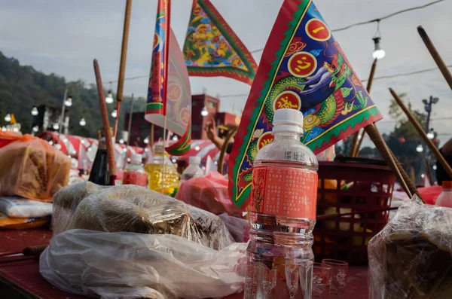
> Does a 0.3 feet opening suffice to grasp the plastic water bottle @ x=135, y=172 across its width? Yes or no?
Yes.
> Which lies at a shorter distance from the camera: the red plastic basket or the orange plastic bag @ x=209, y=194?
The red plastic basket.
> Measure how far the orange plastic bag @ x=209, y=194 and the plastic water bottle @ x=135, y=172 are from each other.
Approx. 0.8 feet.
